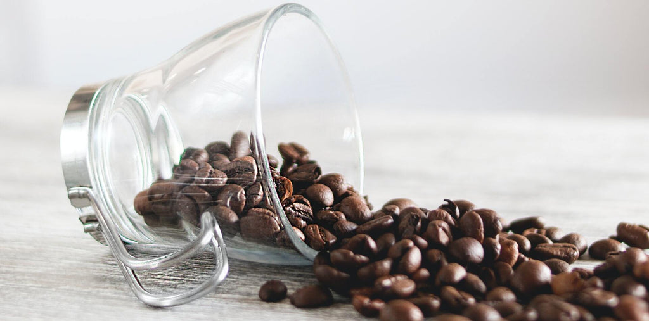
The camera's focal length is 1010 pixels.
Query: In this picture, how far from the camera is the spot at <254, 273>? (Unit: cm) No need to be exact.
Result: 26 centimetres
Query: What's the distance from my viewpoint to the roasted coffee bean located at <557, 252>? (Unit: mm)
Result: 257 millimetres
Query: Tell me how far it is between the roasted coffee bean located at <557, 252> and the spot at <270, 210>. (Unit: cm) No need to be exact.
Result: 8 centimetres
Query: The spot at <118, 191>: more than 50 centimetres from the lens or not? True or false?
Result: False
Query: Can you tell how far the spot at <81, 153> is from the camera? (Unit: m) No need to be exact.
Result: 0.24 metres
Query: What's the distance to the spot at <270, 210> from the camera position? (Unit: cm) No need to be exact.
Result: 24 centimetres
